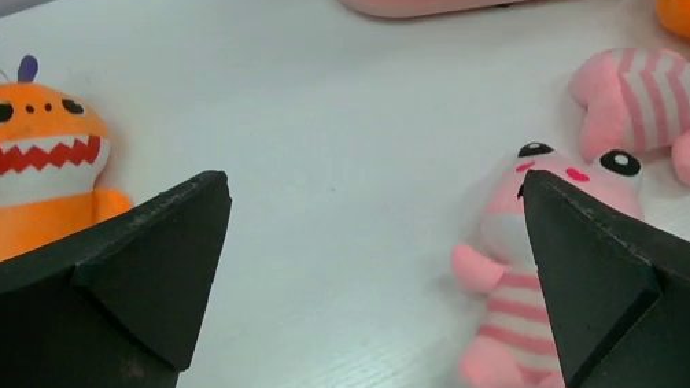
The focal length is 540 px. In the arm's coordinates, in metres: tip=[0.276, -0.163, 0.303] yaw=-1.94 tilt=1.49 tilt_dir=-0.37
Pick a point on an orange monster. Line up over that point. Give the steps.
Orange monster: pixel (30, 147)
Going straight down, the gripper lands at: (423, 366)
Error right in the image ~ -0.301 m
Error up in the image ~ 0.151 m
Image right, in the arm's axes = (cos(yaw), sin(yaw)) = (cos(-1.94), sin(-1.94)) = (-0.361, -0.933)
Image up, in the arm's axes = (-sin(yaw), cos(yaw)) = (0.933, -0.361)
Move = error right * image right + error up * image up = -0.301 * (-0.361, -0.933) + 0.151 * (0.933, -0.361) = (0.250, 0.226) m
Target = tip + move = (0.276, -0.163) + (0.250, 0.226) = (0.526, 0.063) m
Length of the move = sqrt(0.250**2 + 0.226**2) = 0.337 m
Lined up before moving (within 0.02 m)? 0.337 >= 0.02, so no
